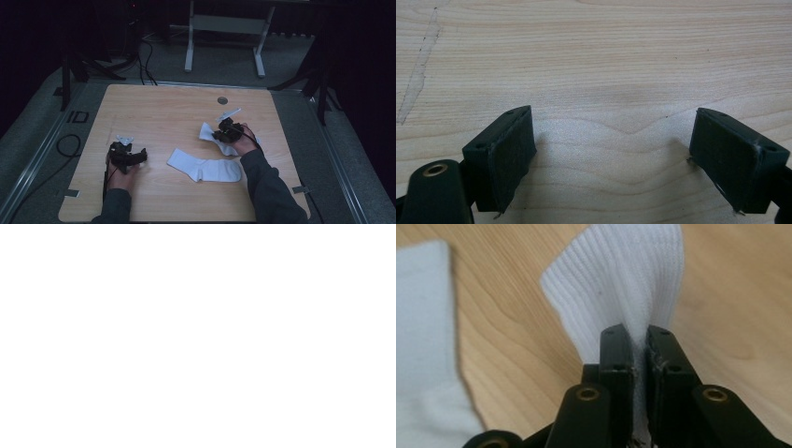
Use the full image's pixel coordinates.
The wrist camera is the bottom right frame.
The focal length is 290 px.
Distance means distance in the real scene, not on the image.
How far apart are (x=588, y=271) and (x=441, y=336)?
106 millimetres

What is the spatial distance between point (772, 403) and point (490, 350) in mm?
164

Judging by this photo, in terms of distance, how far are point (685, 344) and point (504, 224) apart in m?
0.147

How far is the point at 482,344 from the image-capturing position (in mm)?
173

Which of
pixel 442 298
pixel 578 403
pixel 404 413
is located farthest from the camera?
pixel 442 298

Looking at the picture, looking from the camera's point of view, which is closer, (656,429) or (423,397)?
(656,429)

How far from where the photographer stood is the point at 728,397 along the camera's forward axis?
0.225 ft

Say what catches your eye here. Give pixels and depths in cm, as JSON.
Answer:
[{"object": "fabric", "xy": [641, 343], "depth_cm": 9.8}]

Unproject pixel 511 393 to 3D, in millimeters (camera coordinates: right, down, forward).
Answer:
(-46, 32, 163)

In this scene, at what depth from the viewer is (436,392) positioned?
0.162 metres

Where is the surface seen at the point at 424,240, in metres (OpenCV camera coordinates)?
(-0.116, -0.065, 0.200)

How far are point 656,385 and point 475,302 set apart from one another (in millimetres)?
142

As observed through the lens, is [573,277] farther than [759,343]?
No

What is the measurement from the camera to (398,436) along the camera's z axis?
15.5 cm

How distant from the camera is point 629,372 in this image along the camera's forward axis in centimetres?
7.9

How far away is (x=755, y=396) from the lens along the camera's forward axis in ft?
0.512

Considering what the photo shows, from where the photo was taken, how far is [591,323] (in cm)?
12.9

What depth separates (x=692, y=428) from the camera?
2.75 inches
